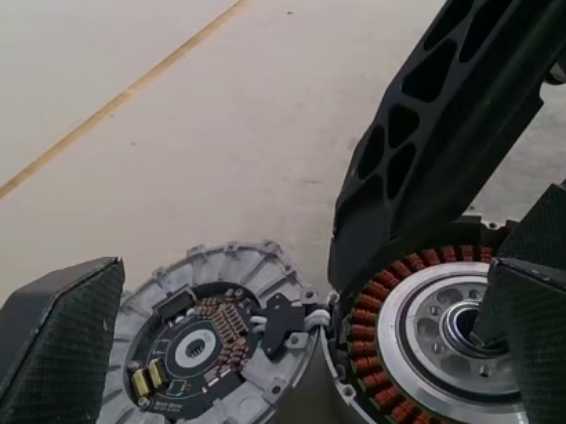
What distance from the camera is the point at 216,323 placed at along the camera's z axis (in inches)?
6.90

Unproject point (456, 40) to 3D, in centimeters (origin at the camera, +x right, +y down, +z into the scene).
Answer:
(3.6, -3.6, 11.7)

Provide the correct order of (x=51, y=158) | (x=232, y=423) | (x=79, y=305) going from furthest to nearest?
(x=51, y=158)
(x=232, y=423)
(x=79, y=305)

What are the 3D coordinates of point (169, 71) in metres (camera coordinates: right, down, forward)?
(-0.078, -0.095, 0.369)

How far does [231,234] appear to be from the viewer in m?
0.24

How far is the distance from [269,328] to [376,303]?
0.113ft

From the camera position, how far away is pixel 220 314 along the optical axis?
0.18m

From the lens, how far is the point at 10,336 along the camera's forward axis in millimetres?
65

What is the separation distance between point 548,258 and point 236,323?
0.302 feet

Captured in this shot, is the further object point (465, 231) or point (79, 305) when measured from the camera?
point (465, 231)

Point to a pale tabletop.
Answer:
[24,75]

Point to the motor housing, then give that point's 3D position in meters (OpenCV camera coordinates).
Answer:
[438,374], at (0.042, 0.045, 0.149)

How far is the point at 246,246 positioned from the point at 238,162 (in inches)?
3.69

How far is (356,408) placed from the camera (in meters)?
0.15

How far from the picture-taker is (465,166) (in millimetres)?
111

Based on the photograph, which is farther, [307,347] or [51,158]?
[51,158]

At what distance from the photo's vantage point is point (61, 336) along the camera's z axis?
70 mm

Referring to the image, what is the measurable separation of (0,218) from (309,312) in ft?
0.61

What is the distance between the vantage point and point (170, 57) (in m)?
0.39
